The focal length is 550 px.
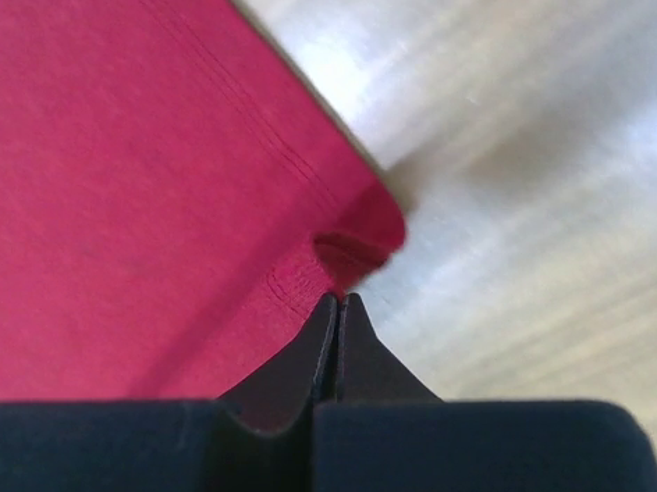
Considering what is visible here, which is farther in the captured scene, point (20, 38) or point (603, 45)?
point (20, 38)

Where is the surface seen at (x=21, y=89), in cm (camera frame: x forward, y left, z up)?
(21.9, 12.0, 6.2)

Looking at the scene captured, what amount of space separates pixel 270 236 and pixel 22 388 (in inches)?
7.59

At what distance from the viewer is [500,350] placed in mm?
203

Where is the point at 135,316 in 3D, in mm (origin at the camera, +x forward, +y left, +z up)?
(256, 88, -32)

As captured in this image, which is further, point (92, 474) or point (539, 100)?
point (539, 100)

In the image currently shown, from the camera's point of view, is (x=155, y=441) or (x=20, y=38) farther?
(x=20, y=38)

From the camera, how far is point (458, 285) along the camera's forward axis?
197 millimetres

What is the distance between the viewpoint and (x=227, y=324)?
0.787 feet

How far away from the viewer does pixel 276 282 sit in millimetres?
221

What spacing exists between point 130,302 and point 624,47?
21.8 cm

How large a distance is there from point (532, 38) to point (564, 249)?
69mm

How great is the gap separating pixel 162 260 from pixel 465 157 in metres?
0.134

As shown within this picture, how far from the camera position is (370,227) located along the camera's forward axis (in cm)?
19.6

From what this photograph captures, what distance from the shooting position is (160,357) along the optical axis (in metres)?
0.263

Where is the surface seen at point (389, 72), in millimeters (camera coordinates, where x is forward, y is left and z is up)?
(170, -19, 55)

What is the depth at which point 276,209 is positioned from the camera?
0.674 feet

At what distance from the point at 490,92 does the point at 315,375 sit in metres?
0.112

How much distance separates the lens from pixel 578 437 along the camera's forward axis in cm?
3.2

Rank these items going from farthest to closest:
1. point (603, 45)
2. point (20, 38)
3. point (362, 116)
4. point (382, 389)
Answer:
1. point (20, 38)
2. point (362, 116)
3. point (603, 45)
4. point (382, 389)

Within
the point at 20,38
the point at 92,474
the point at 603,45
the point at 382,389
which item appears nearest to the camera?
the point at 92,474

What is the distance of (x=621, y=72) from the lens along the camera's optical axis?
14.9cm

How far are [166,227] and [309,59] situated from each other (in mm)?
94
